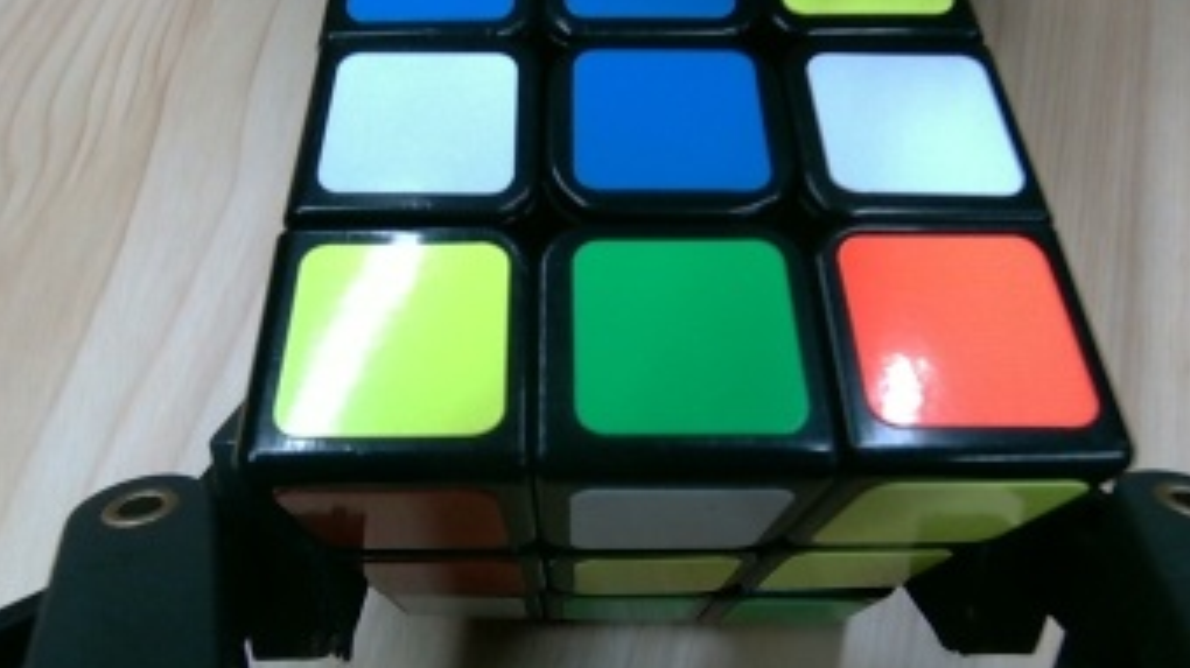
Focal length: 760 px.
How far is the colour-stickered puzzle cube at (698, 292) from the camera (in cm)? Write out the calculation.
Actual size ~ 5.6 cm
Edges: (271, 292), (1072, 292)
Size in the image = 1072 - 271 = 801 px
Distance from the camera = focal length * actual size / size in the image = 760 * 5.6 / 801 = 5.3 cm
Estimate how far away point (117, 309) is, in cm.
12.2
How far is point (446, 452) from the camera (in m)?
0.05
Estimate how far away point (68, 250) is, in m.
0.13
